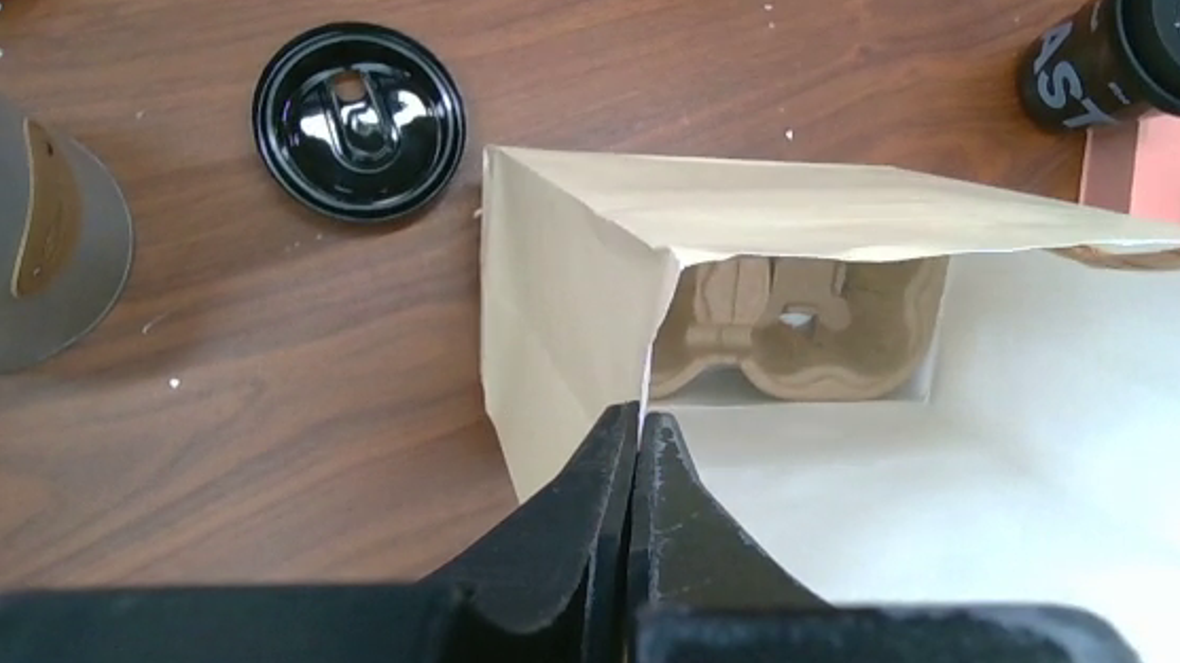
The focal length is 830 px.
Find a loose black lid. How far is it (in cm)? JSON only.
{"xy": [361, 123], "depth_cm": 37.6}
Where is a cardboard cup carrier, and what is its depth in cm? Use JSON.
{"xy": [797, 329], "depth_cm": 40.5}
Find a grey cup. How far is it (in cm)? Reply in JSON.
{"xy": [39, 229], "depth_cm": 26.0}
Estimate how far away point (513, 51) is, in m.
0.413
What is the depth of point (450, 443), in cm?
38.4
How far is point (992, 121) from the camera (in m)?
0.505
